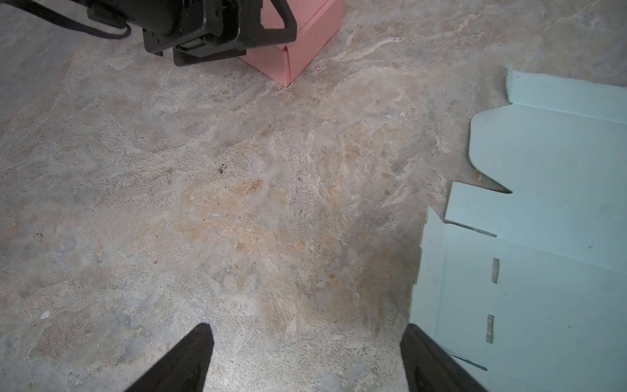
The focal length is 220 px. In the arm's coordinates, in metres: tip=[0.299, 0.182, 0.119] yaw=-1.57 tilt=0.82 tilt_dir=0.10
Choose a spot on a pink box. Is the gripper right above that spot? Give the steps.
Pink box: at (281, 61)
Where the gripper would land: (312, 316)
Gap right in the picture ≈ -0.027 m
Gap up in the picture ≈ 0.246 m
Picture right, in the arm's axes = (cos(yaw), sin(yaw)) = (cos(-1.57), sin(-1.57)) = (0.001, -1.000)
Picture up, in the arm's axes = (-sin(yaw), cos(yaw)) = (1.000, 0.001)
Move = gap right · picture right + gap up · picture up = -0.027 · (0.001, -1.000) + 0.246 · (1.000, 0.001) = (0.246, 0.027) m
Target = tip + move = (0.299, 0.182) + (0.246, 0.027) = (0.545, 0.209) m
Length of the move = √(0.246² + 0.027²) = 0.247 m
Lined up (within 0.02 m)? 0.247 ≥ 0.02, so no
